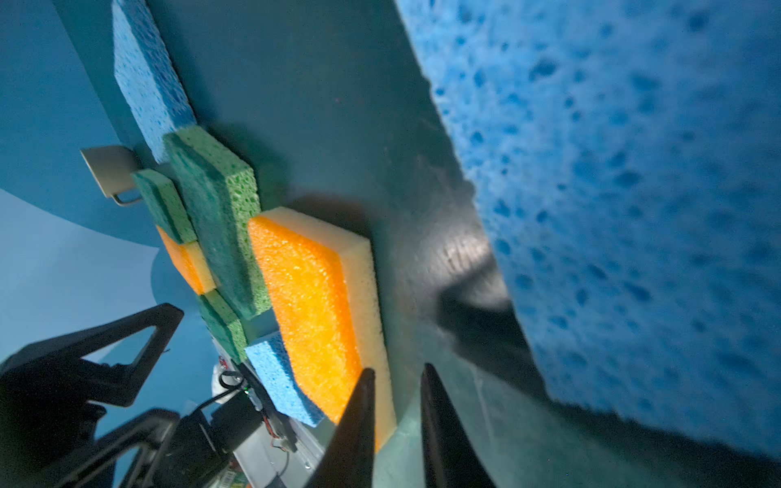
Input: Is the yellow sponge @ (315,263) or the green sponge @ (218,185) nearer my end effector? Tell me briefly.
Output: The yellow sponge is the nearer one.
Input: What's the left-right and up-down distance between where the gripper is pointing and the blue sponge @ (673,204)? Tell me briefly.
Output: 4.6 cm to the right and 7.2 cm up, roughly.
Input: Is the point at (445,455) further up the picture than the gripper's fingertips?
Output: No.
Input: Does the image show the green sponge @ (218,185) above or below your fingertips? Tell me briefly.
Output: In the image, the green sponge @ (218,185) is above the fingertips.
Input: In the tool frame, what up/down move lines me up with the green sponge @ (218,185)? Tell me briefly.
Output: It's 4.4 cm up.
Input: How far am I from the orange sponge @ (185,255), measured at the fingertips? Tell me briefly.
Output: roughly 34.8 cm
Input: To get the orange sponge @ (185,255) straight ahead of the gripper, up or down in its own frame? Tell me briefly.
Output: You'd move down.
